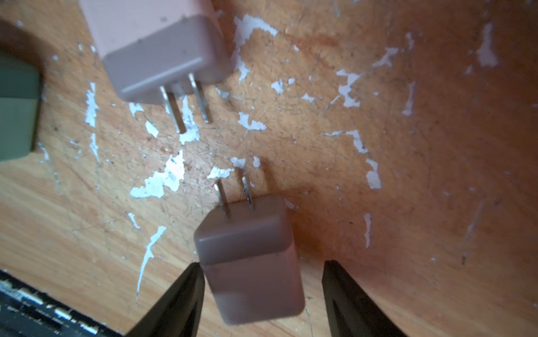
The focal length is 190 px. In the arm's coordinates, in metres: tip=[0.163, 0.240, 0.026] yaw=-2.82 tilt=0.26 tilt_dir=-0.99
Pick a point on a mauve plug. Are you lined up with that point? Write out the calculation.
Mauve plug: at (250, 262)
Going straight down, the gripper lands at: (264, 272)
Gap right in the picture ≈ -0.005 m
Gap up in the picture ≈ 0.016 m
Picture right, in the arm's axes = (cos(yaw), sin(yaw)) = (cos(-2.82), sin(-2.82)) = (-0.949, -0.316)
Picture up, in the arm's axes = (-sin(yaw), cos(yaw)) = (0.316, -0.949)
Move = gap right × picture right + gap up × picture up = -0.005 × (-0.949, -0.316) + 0.016 × (0.316, -0.949) = (0.010, -0.014) m
New position = tip + move = (0.163, 0.240) + (0.010, -0.014) = (0.173, 0.226) m
Distance to move = √(0.010² + (-0.014)²) = 0.017 m
Lined up (within 0.02 m)? 0.017 < 0.02, so yes
